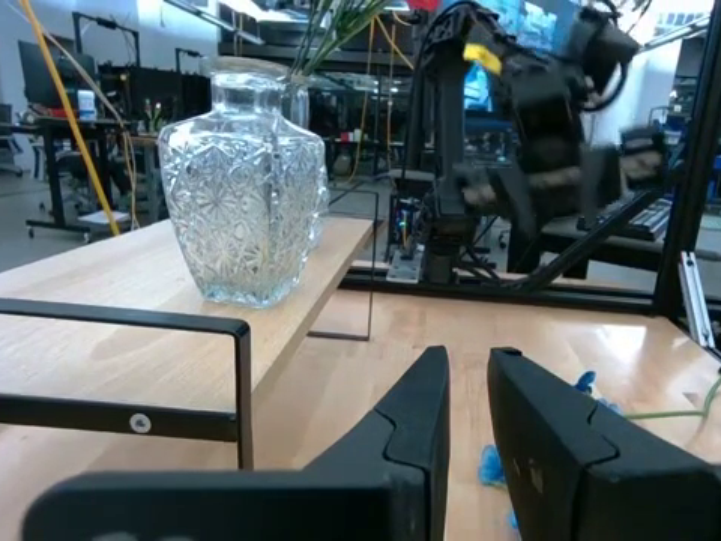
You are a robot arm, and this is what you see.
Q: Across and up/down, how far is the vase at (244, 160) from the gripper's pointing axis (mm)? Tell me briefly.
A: Move 100 mm left and 26 mm up.
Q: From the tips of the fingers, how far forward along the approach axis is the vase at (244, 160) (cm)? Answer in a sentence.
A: The approach-axis offset between the TCP and the vase at (244, 160) is 15 cm.
